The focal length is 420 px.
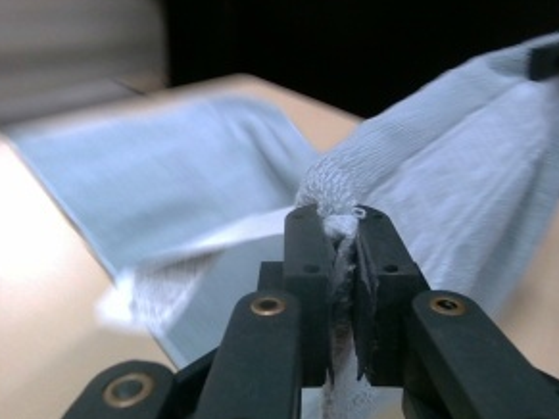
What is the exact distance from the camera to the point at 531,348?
12.98 inches

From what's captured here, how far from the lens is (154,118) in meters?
0.560

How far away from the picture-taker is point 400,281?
7.7 centimetres

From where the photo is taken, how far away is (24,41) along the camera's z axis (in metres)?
1.420

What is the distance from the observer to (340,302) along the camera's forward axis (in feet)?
0.301

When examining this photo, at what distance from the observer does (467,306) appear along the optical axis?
2.76 inches

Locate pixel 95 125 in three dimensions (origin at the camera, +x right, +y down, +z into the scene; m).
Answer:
(-0.225, -0.102, 0.514)

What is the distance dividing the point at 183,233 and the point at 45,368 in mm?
154

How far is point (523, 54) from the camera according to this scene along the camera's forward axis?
0.956 feet

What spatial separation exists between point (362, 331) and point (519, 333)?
0.328 metres

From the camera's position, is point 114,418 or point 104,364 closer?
point 114,418

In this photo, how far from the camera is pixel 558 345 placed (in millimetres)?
336

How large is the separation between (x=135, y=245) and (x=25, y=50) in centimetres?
143.4

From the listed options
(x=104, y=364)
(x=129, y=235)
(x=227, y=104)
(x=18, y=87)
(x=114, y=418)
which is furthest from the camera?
(x=18, y=87)

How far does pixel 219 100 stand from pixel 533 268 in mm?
481

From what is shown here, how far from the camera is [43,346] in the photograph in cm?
26.4

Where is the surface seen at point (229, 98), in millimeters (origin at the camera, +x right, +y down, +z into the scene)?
(-79, -175, 662)

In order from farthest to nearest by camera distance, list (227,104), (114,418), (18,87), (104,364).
(18,87) → (227,104) → (104,364) → (114,418)

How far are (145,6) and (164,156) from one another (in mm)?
1506

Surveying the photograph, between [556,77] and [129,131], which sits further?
[129,131]

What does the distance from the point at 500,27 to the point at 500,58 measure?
0.763 metres

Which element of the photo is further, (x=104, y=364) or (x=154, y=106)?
(x=154, y=106)

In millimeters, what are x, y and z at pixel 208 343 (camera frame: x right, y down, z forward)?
(-48, 91, 282)
